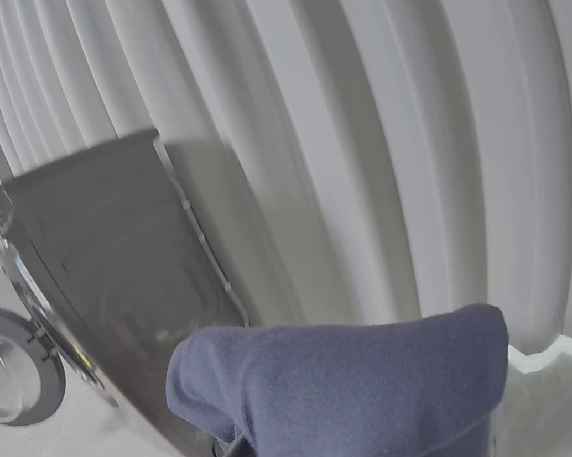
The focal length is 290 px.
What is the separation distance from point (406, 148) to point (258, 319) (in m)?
0.680

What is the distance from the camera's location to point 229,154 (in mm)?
802

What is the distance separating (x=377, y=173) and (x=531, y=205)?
0.344 metres

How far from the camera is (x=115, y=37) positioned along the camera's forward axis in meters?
0.774

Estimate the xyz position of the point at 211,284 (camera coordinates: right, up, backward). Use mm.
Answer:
(-203, -148, -751)

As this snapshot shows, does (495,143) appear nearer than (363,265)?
Yes

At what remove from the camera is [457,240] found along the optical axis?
1.935 feet

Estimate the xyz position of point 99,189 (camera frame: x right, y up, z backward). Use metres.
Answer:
(-0.388, 0.090, -0.541)

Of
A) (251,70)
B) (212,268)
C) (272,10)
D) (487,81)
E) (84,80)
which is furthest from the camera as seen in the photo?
(84,80)

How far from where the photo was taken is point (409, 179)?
0.626 metres

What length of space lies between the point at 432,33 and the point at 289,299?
80.9 centimetres

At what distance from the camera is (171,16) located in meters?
0.689

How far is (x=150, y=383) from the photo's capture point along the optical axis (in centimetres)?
54.0

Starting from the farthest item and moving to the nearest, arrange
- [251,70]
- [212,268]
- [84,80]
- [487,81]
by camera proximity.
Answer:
1. [84,80]
2. [212,268]
3. [251,70]
4. [487,81]

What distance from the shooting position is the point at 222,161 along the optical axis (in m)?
0.817

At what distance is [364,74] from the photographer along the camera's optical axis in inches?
23.11

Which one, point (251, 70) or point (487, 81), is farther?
point (251, 70)

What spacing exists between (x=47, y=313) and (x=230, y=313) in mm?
471

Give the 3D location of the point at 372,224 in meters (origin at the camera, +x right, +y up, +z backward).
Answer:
(0.202, 0.013, -0.657)

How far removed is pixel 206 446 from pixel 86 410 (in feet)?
3.070

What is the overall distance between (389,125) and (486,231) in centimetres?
33.7

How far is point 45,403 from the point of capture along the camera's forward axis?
696 millimetres
